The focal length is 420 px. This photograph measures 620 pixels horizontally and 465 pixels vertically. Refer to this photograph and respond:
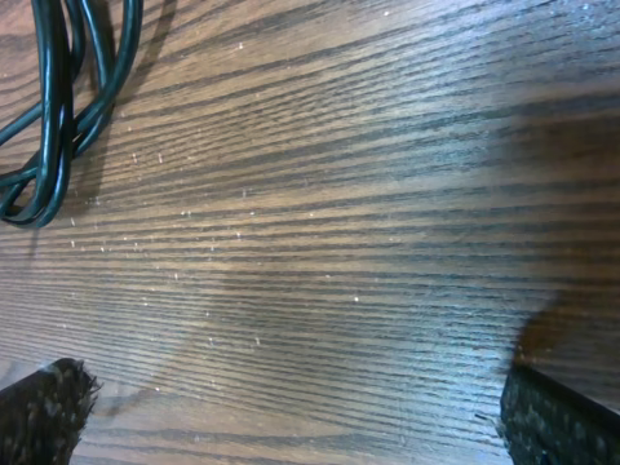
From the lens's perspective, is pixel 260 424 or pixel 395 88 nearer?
pixel 395 88

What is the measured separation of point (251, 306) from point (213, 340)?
0.026 metres

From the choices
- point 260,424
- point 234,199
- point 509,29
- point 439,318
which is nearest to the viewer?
point 509,29

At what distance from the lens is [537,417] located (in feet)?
0.269

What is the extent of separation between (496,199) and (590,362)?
0.138ft

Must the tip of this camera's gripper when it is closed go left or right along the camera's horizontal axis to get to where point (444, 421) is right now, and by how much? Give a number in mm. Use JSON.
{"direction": "right", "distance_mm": 40}

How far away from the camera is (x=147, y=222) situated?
15.2 centimetres

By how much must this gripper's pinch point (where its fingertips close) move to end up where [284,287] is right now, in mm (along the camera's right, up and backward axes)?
(-6, 17, -35)

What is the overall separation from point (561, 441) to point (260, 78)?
10.6 cm

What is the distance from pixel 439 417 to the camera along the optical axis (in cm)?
11.7

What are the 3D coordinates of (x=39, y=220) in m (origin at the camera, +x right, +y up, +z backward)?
(-0.111, 0.005, -0.169)

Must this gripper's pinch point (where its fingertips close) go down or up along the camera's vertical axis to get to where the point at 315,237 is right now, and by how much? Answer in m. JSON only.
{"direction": "up", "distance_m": 0.033}

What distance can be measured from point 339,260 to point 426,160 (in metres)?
0.037

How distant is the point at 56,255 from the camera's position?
0.189 m

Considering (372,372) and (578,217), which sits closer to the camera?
(578,217)

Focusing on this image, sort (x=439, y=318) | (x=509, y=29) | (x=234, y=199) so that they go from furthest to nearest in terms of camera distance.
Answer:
(x=234, y=199)
(x=439, y=318)
(x=509, y=29)

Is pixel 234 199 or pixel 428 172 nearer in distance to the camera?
pixel 428 172

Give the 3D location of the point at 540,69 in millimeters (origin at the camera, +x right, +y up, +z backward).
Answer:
(46, 33, -83)

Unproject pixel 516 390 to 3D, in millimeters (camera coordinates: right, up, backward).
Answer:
(44, -34, -90)

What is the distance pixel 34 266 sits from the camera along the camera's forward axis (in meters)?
0.202

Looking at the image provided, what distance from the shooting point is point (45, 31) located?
0.426 feet

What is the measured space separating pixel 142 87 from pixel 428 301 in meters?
0.111

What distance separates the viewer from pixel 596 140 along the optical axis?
8.3cm

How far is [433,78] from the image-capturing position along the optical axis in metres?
0.093

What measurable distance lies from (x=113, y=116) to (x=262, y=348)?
0.096m

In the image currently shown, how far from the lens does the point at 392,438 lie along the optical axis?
0.416 ft

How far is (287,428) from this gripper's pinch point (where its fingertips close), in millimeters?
63
